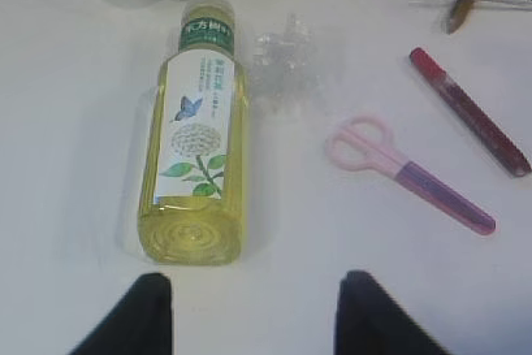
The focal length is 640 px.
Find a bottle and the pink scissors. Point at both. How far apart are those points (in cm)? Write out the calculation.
Bottle: at (191, 208), depth ~ 34.6 cm
Pink scissors: at (373, 150), depth ~ 45.3 cm
Offset in the image plane ~ 12.4 cm
Depth offset = 45.3 - 34.6 = 10.7 cm
Straight-line distance = sqrt(offset in the image plane**2 + depth offset**2) = sqrt(12.4**2 + 10.7**2) = 16.4 cm
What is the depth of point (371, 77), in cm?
50.1
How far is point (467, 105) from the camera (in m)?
0.47
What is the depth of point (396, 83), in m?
0.50
